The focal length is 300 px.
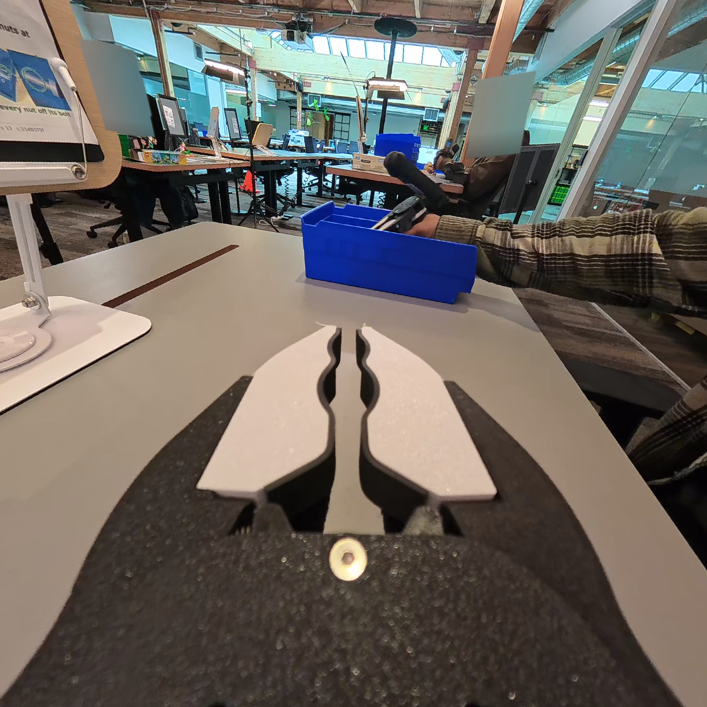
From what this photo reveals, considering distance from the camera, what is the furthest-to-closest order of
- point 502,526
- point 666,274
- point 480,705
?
point 666,274, point 502,526, point 480,705

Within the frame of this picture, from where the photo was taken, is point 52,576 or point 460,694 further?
point 52,576

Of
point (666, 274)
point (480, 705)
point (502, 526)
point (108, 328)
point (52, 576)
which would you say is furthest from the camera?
point (666, 274)

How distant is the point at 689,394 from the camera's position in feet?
1.091

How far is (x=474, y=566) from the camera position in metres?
0.049

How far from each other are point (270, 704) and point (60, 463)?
0.258m

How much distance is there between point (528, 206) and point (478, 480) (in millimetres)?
2003

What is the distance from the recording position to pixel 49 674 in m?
0.040

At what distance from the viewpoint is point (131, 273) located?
47.1cm

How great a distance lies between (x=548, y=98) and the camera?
16.103ft

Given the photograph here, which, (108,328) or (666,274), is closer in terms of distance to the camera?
(108,328)

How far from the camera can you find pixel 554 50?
4.750 metres

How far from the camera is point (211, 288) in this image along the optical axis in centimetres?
45.9

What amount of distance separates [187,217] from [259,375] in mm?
3640

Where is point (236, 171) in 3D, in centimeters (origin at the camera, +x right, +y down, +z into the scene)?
(-108.9, -168.0, 277.1)

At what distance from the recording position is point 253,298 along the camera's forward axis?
0.451 metres

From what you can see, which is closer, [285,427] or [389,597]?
[389,597]

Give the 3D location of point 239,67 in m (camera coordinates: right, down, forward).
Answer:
(-0.920, -2.295, 2.408)

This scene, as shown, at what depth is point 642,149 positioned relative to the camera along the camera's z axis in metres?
2.795

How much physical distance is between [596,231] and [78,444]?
2.005 ft

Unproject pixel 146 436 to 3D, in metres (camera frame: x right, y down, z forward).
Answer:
(-0.160, 0.064, 0.232)

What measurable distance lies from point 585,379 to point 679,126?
3.576 meters

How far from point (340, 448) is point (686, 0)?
4.741m
